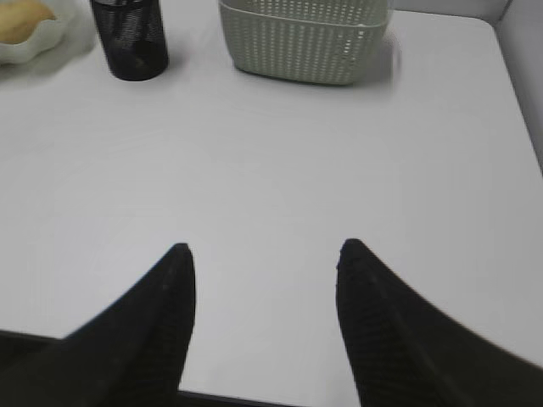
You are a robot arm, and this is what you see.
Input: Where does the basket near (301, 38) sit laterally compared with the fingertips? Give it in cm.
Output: It's 4.3 cm to the right.
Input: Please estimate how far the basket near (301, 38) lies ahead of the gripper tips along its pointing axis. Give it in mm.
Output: Looks like 391 mm.
